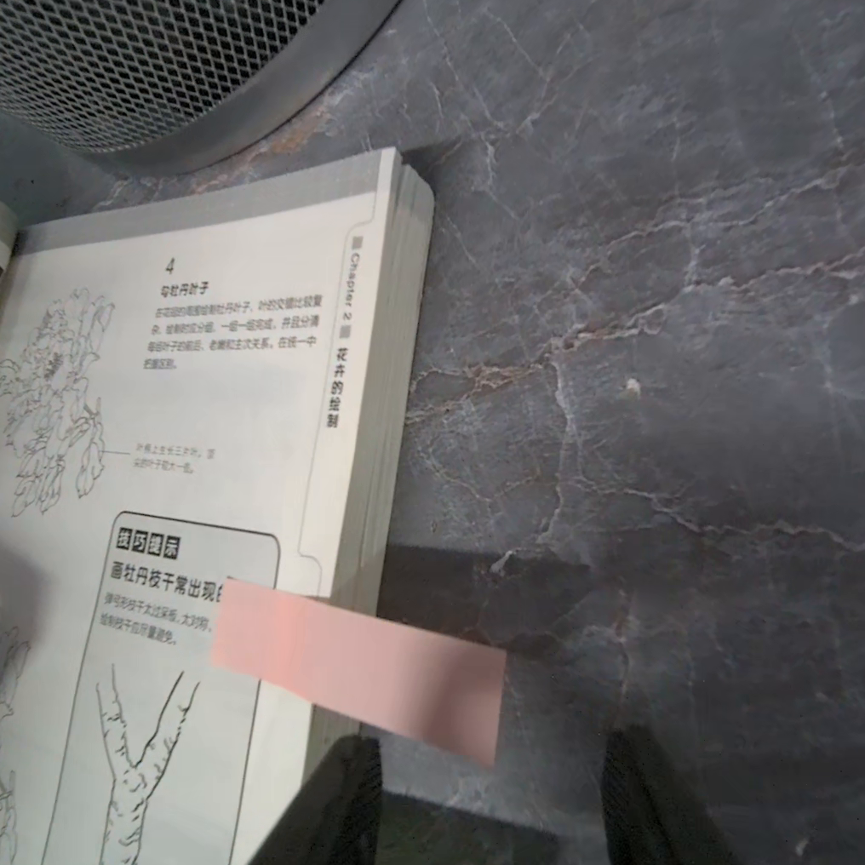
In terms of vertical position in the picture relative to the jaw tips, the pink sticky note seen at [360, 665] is further up.
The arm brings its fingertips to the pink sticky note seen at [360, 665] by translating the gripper 3 cm to the left, 0 cm up and 2 cm forward.
